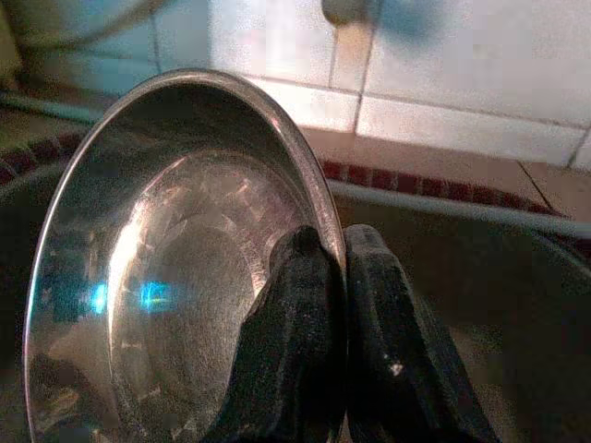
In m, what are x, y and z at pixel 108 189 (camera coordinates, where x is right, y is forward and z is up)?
(-0.085, 0.171, 0.013)

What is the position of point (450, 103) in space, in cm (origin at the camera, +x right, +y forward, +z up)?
(13.7, 32.4, 10.0)

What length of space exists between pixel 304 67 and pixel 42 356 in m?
0.28

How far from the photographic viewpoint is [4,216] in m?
0.25

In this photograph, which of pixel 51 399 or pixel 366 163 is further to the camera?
pixel 366 163

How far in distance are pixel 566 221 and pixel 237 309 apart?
0.24 m

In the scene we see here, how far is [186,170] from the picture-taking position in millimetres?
160

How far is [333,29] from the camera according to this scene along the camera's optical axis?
12.08 inches

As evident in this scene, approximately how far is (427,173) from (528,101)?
0.361 feet

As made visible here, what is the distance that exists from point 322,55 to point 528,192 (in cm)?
20.3

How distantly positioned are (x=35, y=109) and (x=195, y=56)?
0.464 feet

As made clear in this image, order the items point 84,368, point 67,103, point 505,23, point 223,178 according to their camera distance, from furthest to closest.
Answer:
point 67,103, point 505,23, point 84,368, point 223,178

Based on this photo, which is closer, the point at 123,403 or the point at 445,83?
the point at 123,403

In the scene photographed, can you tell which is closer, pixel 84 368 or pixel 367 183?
pixel 84 368

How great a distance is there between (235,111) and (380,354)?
0.287 feet

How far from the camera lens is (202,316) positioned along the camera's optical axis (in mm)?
145

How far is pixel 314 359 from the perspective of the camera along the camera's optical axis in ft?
0.19

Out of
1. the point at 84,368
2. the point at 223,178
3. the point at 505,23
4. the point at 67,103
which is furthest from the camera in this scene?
the point at 67,103

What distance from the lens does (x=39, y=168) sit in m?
0.27

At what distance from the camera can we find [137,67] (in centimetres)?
35.4

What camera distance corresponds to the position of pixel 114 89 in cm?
36.9

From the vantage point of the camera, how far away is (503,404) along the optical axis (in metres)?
0.28

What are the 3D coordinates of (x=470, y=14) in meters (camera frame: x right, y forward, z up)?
(0.137, 0.285, 0.158)
